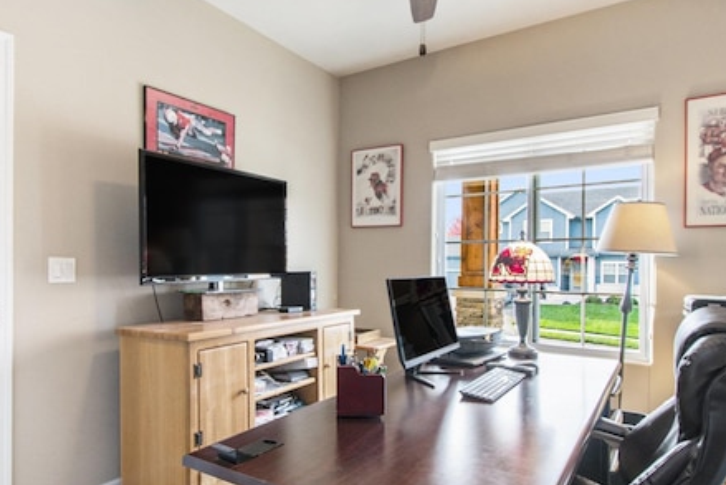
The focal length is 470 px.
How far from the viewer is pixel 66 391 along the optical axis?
2178 mm

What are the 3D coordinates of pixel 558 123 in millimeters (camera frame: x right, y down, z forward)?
(1289, -784, 3286)

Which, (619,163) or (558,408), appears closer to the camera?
(558,408)

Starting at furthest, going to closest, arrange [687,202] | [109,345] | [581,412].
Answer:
[687,202]
[109,345]
[581,412]

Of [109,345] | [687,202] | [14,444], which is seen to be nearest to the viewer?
[14,444]

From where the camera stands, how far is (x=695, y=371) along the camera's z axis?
1.00 m

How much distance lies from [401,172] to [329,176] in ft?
2.01

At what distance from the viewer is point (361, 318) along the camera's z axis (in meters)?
3.99

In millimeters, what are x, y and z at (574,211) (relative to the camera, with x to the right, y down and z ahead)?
(1438, -206, 3348)

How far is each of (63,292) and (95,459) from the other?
34.2 inches

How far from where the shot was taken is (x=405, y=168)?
3886mm

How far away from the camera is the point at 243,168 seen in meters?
3.23

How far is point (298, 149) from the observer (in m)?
3.73

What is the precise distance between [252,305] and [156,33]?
5.35 ft

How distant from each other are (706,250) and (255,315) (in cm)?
265

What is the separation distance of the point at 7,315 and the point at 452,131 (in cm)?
303

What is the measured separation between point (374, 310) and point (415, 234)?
72 centimetres

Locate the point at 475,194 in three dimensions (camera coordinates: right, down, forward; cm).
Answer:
(86, -36, 373)

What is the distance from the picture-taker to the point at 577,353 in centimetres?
328

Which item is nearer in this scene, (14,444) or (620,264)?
(14,444)

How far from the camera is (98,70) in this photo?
7.85 feet

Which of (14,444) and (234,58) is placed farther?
(234,58)

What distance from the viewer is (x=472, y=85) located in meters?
3.62
